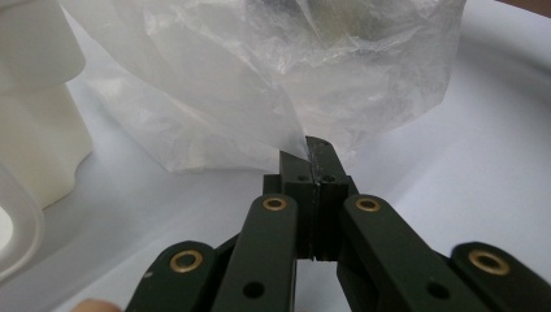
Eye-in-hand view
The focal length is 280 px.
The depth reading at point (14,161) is 8.6 centimetres.
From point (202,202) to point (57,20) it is 7.7 centimetres.
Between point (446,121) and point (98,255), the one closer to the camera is point (98,255).
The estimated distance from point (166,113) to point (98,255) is 6.6 centimetres.
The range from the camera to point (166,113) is 13.5 centimetres.
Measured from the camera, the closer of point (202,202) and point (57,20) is point (57,20).
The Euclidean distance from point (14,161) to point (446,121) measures 19.7 centimetres.
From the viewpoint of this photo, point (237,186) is 12.6 centimetres away.
